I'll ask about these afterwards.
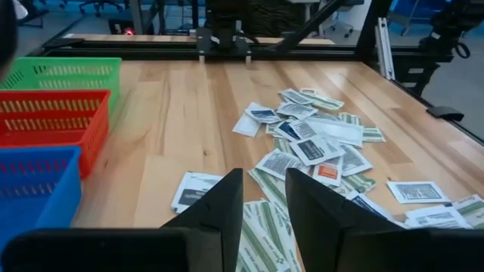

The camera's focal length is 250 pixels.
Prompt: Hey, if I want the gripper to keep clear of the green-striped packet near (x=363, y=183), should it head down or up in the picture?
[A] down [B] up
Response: B

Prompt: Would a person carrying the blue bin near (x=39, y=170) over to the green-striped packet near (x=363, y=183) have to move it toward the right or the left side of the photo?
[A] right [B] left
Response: A

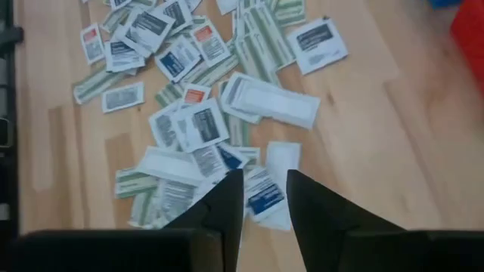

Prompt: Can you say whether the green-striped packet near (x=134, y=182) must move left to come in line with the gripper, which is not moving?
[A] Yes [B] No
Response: B

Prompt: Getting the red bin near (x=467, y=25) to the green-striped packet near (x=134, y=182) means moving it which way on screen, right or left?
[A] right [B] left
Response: B

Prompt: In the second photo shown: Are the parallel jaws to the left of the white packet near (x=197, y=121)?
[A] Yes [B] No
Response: B

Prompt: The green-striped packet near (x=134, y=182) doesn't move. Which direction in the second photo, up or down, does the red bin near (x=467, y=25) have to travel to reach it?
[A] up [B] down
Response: B

